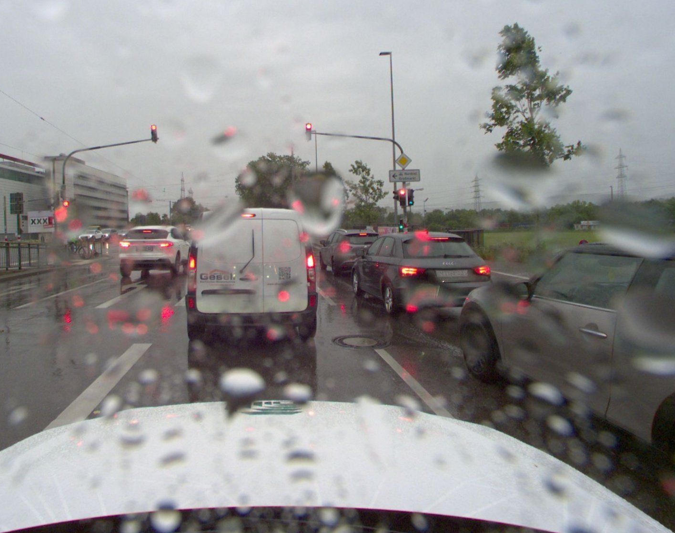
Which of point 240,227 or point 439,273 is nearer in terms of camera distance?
point 240,227

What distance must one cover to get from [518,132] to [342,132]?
8529mm

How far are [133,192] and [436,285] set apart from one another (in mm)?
9837

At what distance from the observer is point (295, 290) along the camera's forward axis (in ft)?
19.6

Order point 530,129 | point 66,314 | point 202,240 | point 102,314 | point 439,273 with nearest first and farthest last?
point 202,240 < point 439,273 < point 102,314 < point 530,129 < point 66,314

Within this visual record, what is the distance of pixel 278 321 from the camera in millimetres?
5813

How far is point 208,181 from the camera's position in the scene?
565cm

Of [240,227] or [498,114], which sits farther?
[498,114]

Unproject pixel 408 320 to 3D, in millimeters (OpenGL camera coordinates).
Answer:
(1051, -840, -7808)

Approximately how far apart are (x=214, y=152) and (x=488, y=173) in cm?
1975

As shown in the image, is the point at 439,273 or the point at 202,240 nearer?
the point at 202,240

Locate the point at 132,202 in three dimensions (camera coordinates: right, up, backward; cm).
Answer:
(-640, 194, -1341)

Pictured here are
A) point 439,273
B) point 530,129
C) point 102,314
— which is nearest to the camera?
point 439,273

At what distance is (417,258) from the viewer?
772 centimetres

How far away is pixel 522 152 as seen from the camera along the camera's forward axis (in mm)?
17661

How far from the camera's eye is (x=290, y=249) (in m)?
5.92

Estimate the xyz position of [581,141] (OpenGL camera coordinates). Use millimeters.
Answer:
(7778, 4104, -16522)

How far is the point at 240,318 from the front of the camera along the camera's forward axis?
5727 millimetres

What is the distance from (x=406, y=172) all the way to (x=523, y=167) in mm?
7042

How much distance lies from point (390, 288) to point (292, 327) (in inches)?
90.6

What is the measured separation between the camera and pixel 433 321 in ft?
25.7

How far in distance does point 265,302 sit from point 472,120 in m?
19.7

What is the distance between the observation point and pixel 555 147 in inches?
659
